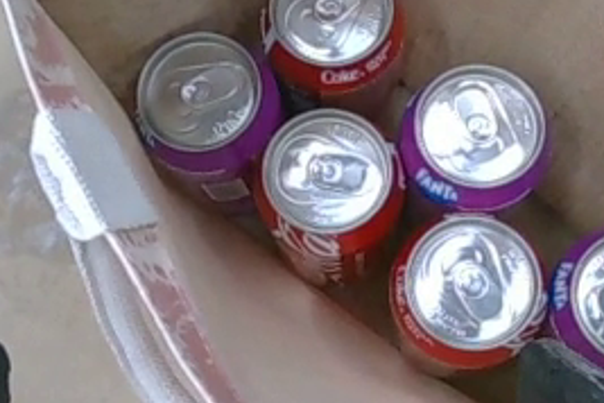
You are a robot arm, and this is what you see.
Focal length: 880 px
[request] Can I get the width of the purple Fanta can located at (211, 114), in centimetres?
[reply] 5.9
[request] Can I get the width of the red cola can located at (467, 281), in centimetres?
[reply] 6.2
[request] From where this photo was taken, how far away is the red cola can located at (467, 281), in centimetres?
[reply] 35.4
[request] I want to know how far the purple Fanta can located at (211, 114) is from the camera. Use centimetres.
[reply] 37.8
[request] Estimate how far the red cola can located at (467, 281) lies from the purple Fanta can located at (211, 114) in the physical scene. Use centimetres.
[reply] 12.9
